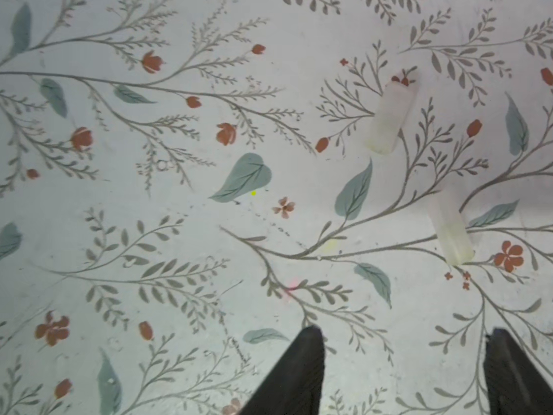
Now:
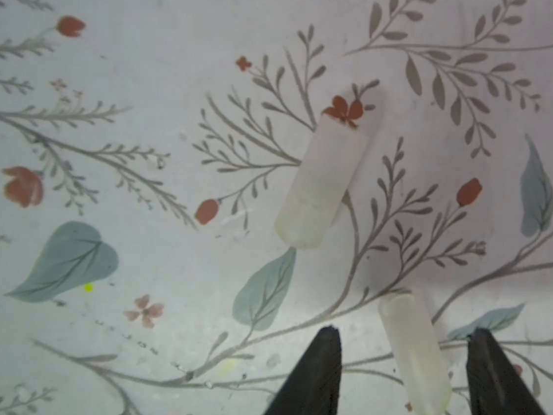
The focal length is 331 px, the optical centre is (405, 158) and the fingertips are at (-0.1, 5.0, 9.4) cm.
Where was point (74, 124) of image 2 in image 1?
[255, 99]
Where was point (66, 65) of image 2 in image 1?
[254, 68]
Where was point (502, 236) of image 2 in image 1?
[498, 155]
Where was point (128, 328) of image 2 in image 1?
[273, 219]
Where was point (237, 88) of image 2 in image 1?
[340, 75]
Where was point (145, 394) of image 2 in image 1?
[280, 264]
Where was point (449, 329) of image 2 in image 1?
[469, 218]
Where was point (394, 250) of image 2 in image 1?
[430, 166]
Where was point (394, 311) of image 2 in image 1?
[434, 202]
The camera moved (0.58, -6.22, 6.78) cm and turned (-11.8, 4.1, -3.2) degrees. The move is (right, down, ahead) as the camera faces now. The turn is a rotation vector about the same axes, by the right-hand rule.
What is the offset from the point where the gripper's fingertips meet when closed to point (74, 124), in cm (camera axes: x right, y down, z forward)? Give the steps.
Same point in image 1: (255, 99)
Lens distortion: small
Corrected for the turn = (255, 99) rotated by (11.8, -4.1, 3.2) degrees = (220, 11)
Shift in x = 220 - 74 = 146 px
Pixels from centre = 220 - 405 = -185 px
Depth = (focal length * move right - pixels from centre * move ahead) / shift = (331 * 0.58 - (-185) * 6.78) / 146 = (191.98 - (-1254.3)) / 146 = 1446.28 / 146 = 9.9 cm
Right of the camera = (x - centre x) * depth / focal length = (74 - 405) * 9.9 / 331 = -9.9 cm
Down from the camera = (y - centre y) * depth / focal length = (124 - 158) * 9.9 / 331 = -1.0 cm
From the fingertips = (right, down, depth) - fingertips = (-9.9, -1.0, 9.9) - (-0.1, 5.0, 9.4) = (-9.8, -6.0, 0.5) cm
Between the fingers? no
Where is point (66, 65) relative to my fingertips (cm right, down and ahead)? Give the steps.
Same point in image 1: (254, 68)
Lens distortion: small
Corrected for the turn = (254, 68) rotated by (11.8, -4.1, 3.2) degrees = (217, -26)
Shift in x = 217 - 66 = 151 px
Pixels from centre = 217 - 405 = -188 px
Depth = (focal length * move right - pixels from centre * move ahead) / shift = (331 * 0.58 - (-188) * 6.78) / 151 = (191.98 - (-1274.64)) / 151 = 1466.62 / 151 = 9.7 cm
Right of the camera = (x - centre x) * depth / focal length = (66 - 405) * 9.7 / 331 = -9.9 cm
Down from the camera = (y - centre y) * depth / focal length = (65 - 158) * 9.7 / 331 = -2.7 cm
From the fingertips = (right, down, depth) - fingertips = (-9.9, -2.7, 9.7) - (-0.1, 5.0, 9.4) = (-9.8, -7.7, 0.3) cm
Between the fingers? no
